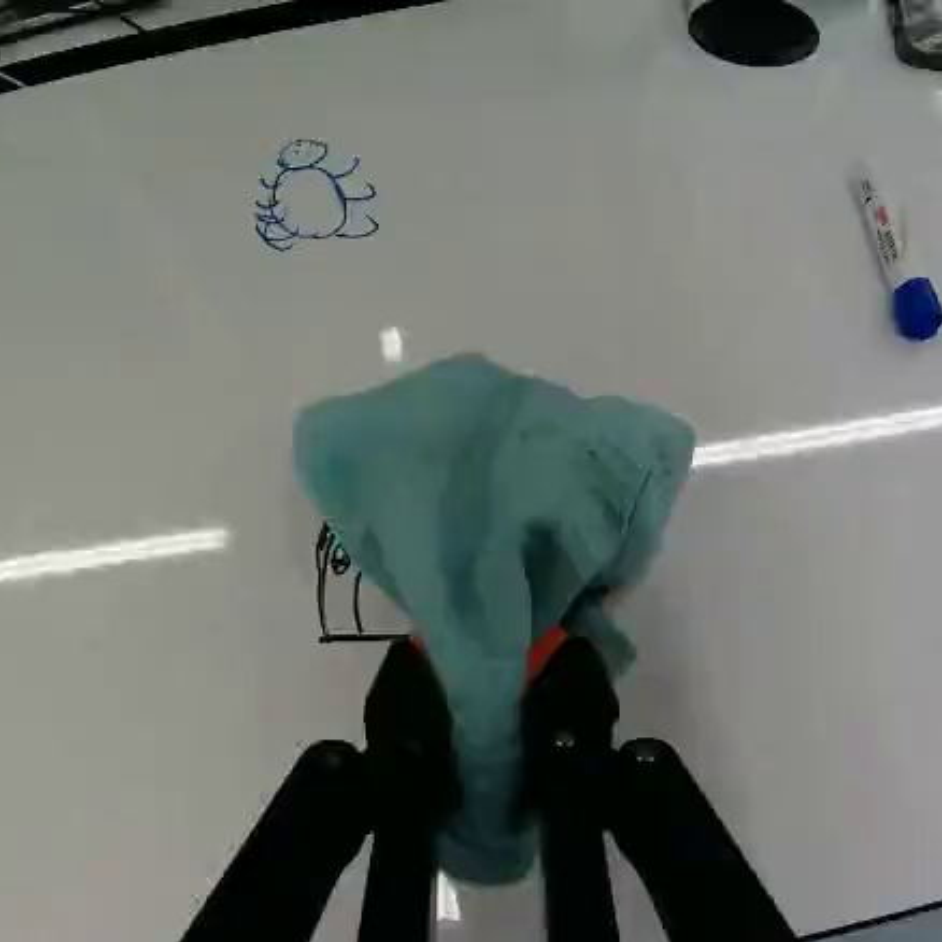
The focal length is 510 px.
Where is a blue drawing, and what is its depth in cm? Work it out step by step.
Position in the image: (308, 203)
Opposite edges: (262, 198), (372, 188)
Span in pixels = sqrt((372 - 262)^2 + (198 - 188)^2) = 110 px
Actual span: about 6.8 cm
Distance from the camera = focal length * actual span / span in pixels = 510 * 6.8 / 110 = 31.5 cm
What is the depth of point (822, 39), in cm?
34.5
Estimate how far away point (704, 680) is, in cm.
20.7
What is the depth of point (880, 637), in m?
0.209
